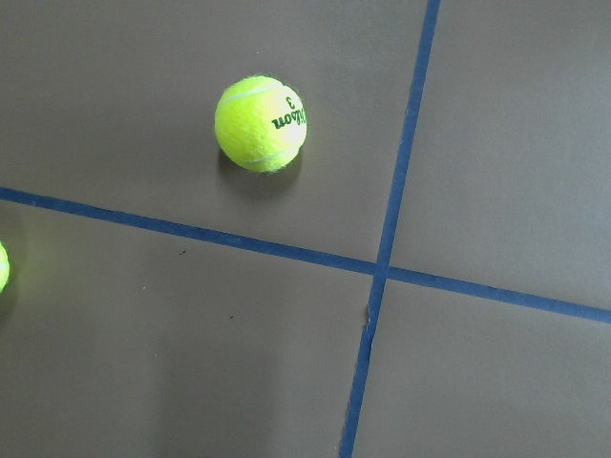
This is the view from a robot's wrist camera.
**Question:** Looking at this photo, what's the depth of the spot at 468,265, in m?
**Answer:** About 0.354 m.

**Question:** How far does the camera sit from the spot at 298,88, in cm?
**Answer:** About 36.6 cm.

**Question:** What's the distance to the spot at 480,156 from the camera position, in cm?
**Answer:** About 36.0 cm.

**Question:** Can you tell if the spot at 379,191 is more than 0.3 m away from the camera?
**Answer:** Yes.

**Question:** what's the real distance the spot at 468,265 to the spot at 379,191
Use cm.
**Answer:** About 9.3 cm.

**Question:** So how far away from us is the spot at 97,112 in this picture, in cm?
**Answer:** About 36.8 cm.

